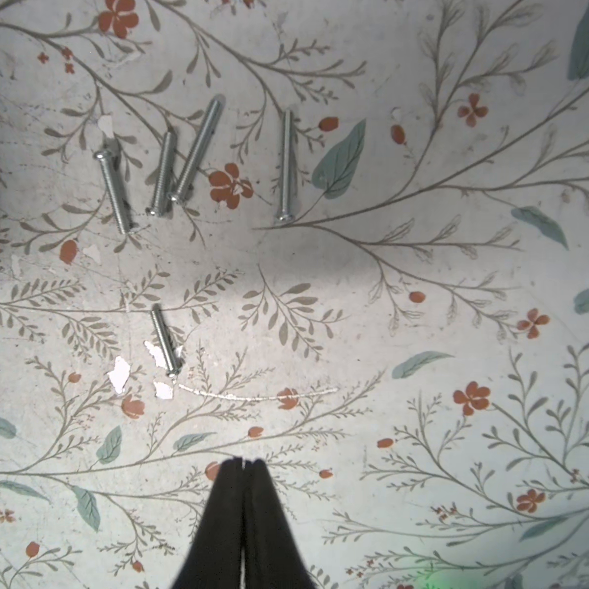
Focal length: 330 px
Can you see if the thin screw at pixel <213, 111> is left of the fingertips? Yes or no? yes
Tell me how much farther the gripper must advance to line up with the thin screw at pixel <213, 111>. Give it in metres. Roughly 0.096 metres.
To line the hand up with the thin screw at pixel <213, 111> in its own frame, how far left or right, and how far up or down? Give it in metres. 0.016 metres to the left / 0.088 metres up.
